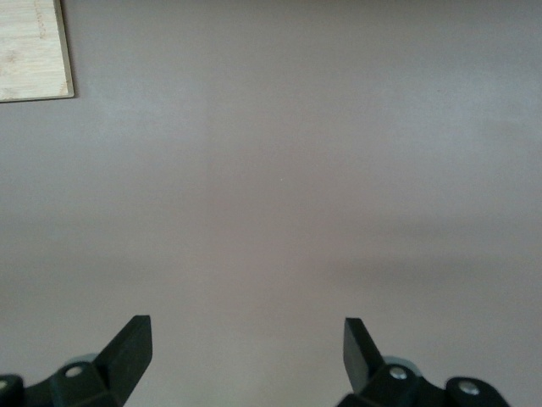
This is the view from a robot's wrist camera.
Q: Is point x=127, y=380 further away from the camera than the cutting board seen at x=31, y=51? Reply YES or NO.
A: NO
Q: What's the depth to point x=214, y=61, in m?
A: 0.533 metres.
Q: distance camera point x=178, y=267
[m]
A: The camera is 0.594 metres from point x=178, y=267.
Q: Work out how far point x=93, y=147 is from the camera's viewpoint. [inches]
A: It's about 22.0 inches away.
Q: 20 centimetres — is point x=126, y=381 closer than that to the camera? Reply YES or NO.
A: YES
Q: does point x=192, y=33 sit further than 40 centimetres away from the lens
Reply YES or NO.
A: YES
